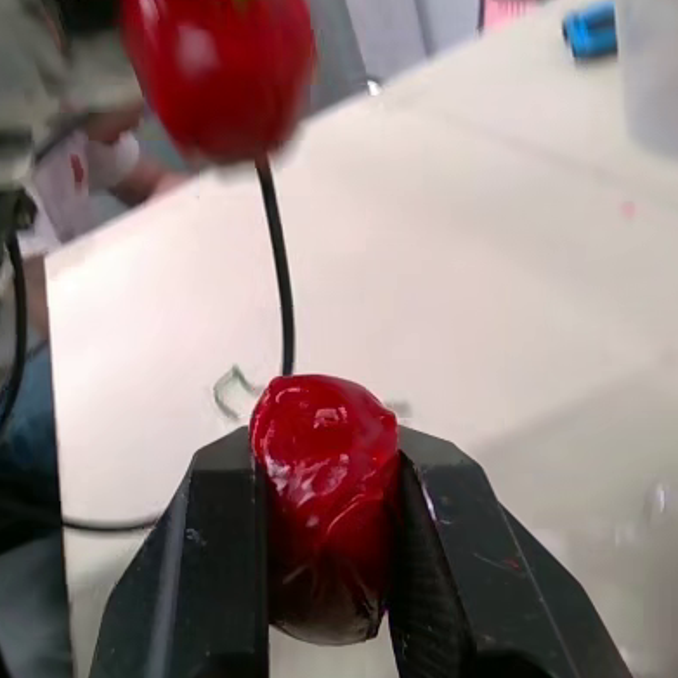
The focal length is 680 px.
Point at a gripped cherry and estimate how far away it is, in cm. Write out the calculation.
Location: (325, 493)
Edges: (325, 375), (325, 644)
Span in pixels = 644 − 375 = 269 px
Physical span ≈ 3.2 cm
Depth = focal length × physical span ÷ span in pixels = 680 × 3.2 ÷ 269 = 8.1 cm
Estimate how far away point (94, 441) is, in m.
0.442
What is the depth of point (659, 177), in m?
0.409
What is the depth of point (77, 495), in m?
0.408
